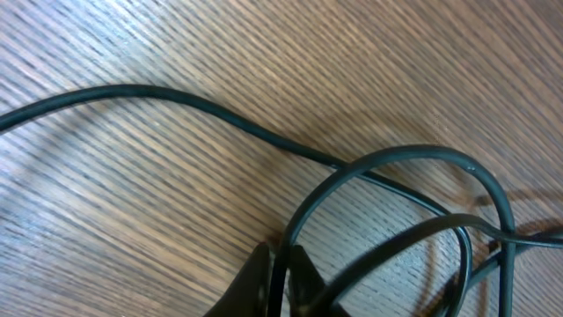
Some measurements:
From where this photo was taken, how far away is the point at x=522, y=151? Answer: Looks like 10.8 centimetres.
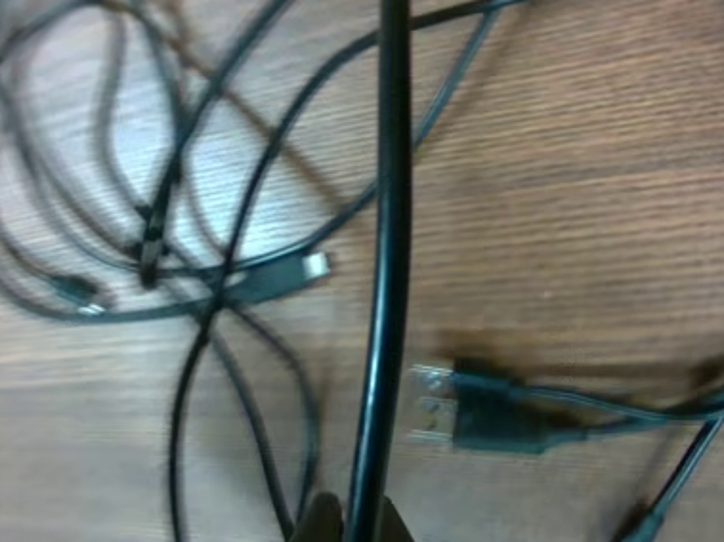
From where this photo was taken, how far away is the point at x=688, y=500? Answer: Looks like 16.5 centimetres.
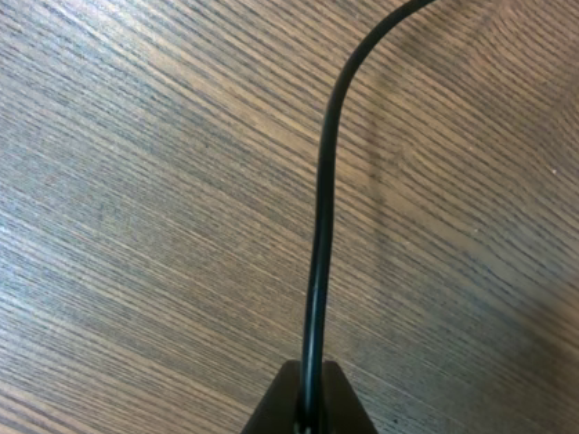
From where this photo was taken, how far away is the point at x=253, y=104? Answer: Looks like 14.4 centimetres.
